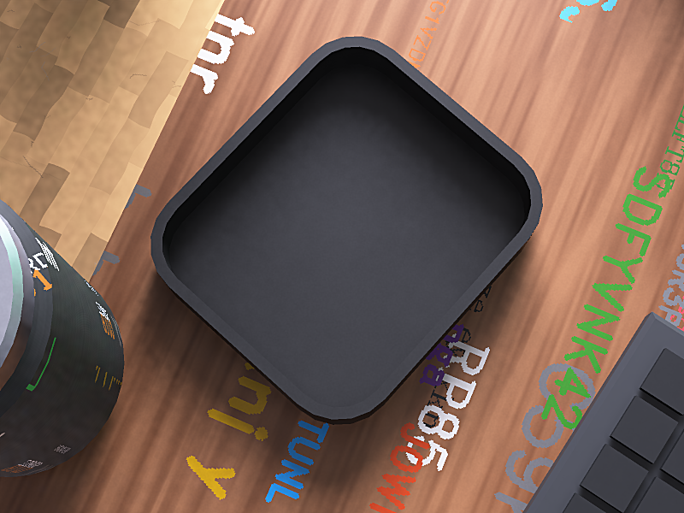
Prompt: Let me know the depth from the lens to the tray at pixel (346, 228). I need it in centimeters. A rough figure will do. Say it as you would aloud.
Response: Forty-three centimetres.

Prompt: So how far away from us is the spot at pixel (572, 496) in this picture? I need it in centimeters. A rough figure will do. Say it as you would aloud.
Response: Forty centimetres.

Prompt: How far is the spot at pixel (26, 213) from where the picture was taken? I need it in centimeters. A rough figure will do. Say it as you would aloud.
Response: Forty-four centimetres.

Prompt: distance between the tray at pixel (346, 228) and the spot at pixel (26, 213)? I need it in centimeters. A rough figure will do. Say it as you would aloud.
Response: Eleven centimetres.

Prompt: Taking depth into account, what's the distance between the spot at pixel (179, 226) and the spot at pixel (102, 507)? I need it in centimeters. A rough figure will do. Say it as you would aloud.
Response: Ten centimetres.

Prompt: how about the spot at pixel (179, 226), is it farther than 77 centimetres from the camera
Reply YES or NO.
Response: NO.

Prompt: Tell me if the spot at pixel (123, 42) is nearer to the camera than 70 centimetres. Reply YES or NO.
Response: YES.

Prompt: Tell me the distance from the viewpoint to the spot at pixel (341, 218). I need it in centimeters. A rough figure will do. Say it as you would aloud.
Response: Forty-three centimetres.

